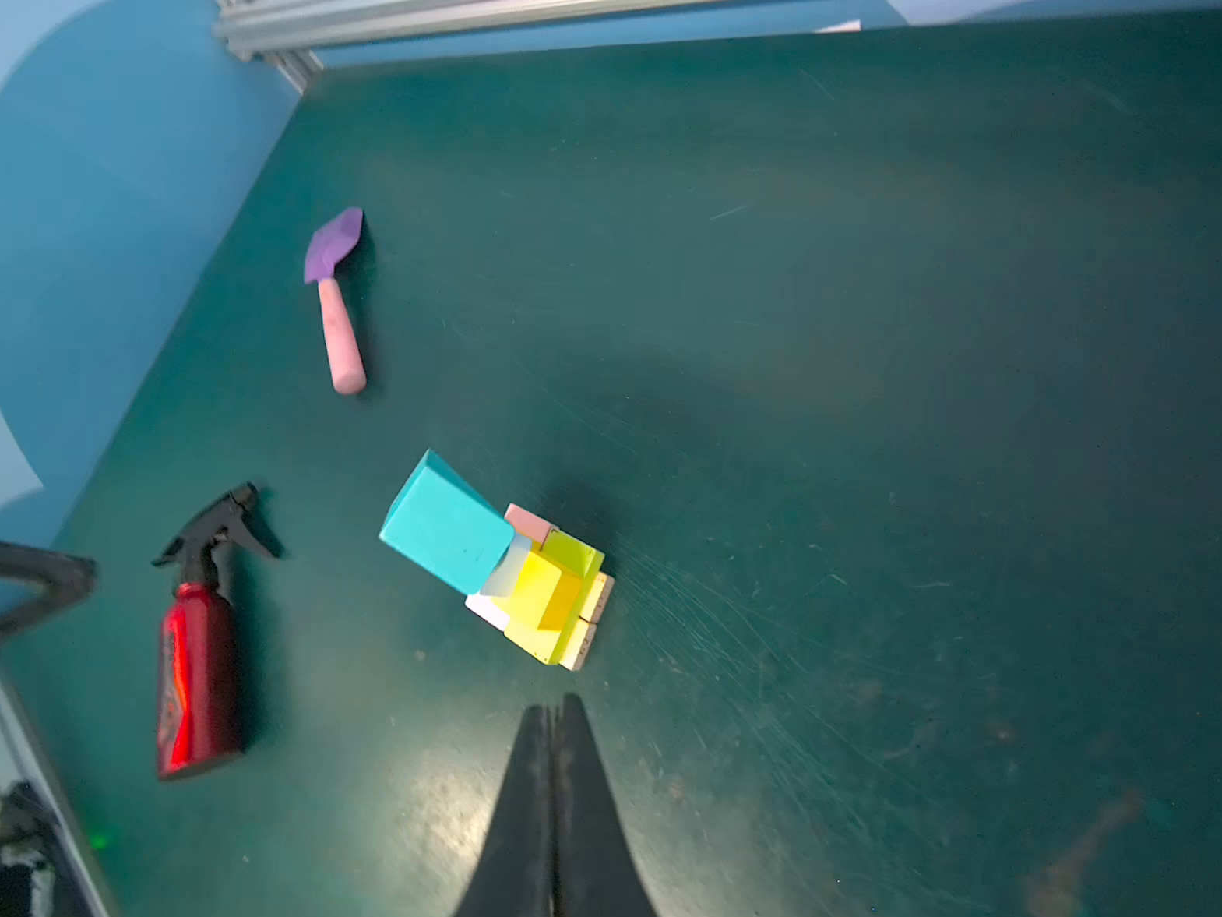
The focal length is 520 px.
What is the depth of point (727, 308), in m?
0.318
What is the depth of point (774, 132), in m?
0.343
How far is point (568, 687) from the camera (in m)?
0.288
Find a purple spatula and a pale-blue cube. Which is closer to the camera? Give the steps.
Purple spatula: pixel (335, 238), depth ≈ 48.3 cm
Pale-blue cube: pixel (444, 527), depth ≈ 19.3 cm
Depths: 19.3 < 48.3
Answer: pale-blue cube
